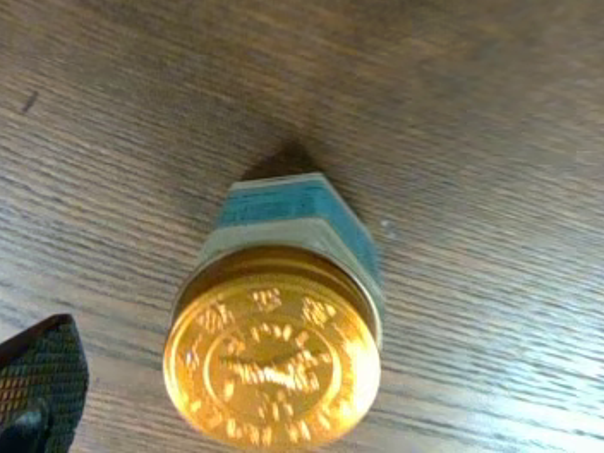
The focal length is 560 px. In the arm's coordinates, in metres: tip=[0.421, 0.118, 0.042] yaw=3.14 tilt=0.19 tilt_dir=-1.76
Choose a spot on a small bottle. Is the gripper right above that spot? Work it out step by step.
Small bottle: pixel (271, 357)
Where the gripper would land: (352, 334)
Gap right in the picture ≈ -0.014 m
Gap up in the picture ≈ -0.004 m
Picture right, in the arm's axes = (cos(yaw), sin(yaw)) = (cos(3.14), sin(3.14)) = (-1.000, 0.002)
Picture up, in the arm's axes = (-sin(yaw), cos(yaw)) = (-0.002, -1.000)
Move = gap right × picture right + gap up × picture up = -0.014 × (-1.000, 0.002) + (-0.004) × (-0.002, -1.000) = (0.014, 0.004) m
Target = tip + move = (0.421, 0.118) + (0.014, 0.004) = (0.435, 0.122) m
Distance to move = √(0.014² + 0.004²) = 0.015 m
Lined up (within 0.02 m)? 0.015 < 0.02, so yes
